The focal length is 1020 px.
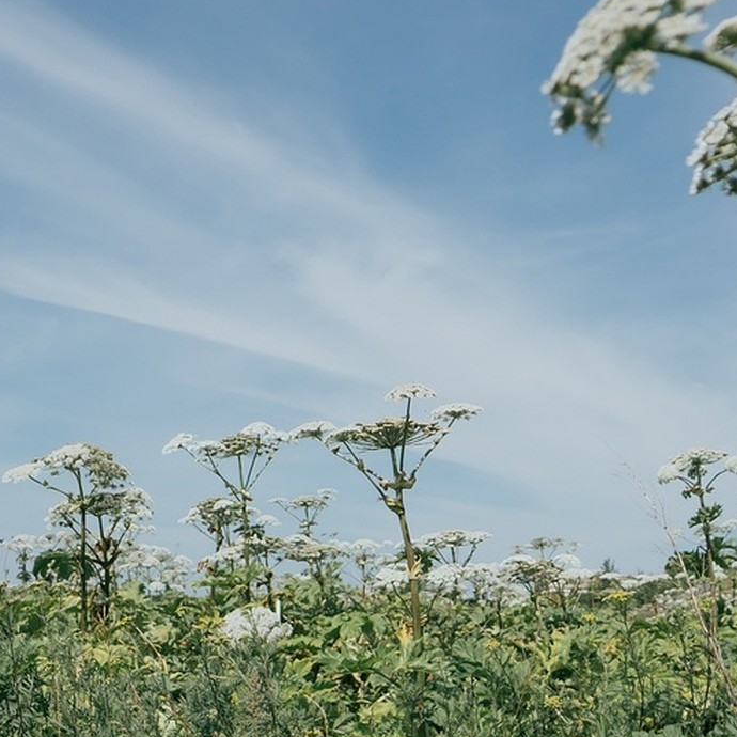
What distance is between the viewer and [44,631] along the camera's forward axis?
278 inches

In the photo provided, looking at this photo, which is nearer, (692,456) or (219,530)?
(692,456)

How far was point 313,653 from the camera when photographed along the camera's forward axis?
7.63m

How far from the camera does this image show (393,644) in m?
7.17

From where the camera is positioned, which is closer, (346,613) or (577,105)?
(577,105)

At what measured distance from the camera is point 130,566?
1091cm

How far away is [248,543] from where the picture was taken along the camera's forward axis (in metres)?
9.45

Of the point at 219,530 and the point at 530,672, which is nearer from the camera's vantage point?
the point at 530,672

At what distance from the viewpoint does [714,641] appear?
2.79 meters

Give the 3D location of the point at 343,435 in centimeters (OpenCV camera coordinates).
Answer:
(-21, 51, 803)

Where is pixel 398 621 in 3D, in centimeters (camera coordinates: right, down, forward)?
(22, 198, 827)

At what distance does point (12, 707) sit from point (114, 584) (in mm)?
5669

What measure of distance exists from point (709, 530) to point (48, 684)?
13.3 feet

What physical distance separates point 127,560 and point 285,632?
210 inches

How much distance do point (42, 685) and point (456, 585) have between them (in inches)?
151

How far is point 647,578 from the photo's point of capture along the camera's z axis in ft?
30.6

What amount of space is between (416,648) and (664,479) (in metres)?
2.44

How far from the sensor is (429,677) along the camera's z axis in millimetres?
5424

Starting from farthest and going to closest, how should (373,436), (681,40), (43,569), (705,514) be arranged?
(43,569) → (373,436) → (705,514) → (681,40)

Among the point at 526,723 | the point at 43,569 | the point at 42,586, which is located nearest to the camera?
the point at 526,723

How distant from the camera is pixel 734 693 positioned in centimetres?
261

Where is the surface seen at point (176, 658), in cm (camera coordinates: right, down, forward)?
(-122, 182, 652)

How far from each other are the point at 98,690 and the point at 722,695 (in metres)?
2.73
